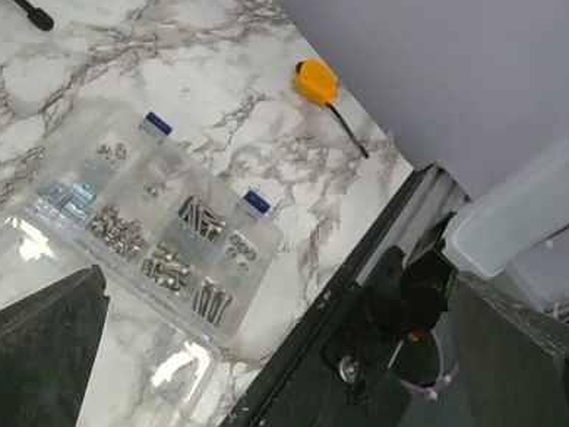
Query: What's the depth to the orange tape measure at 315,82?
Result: 73.7 cm.
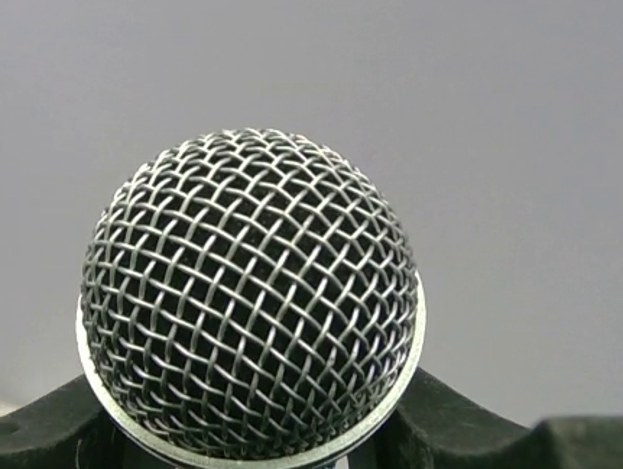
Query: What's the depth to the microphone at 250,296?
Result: 7.0 cm.
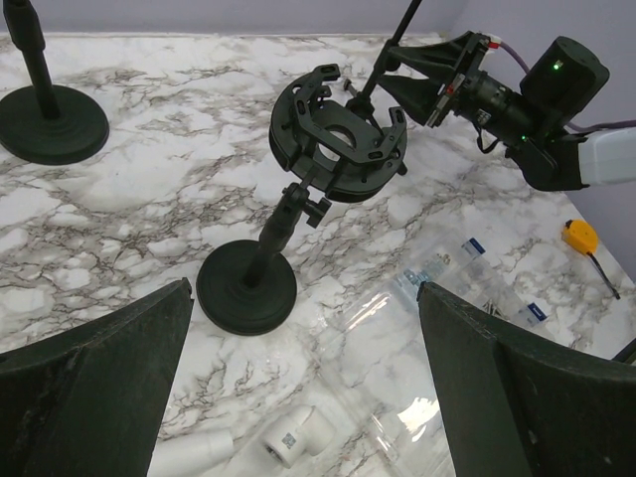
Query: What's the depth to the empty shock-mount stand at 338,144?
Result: 27.3 cm.
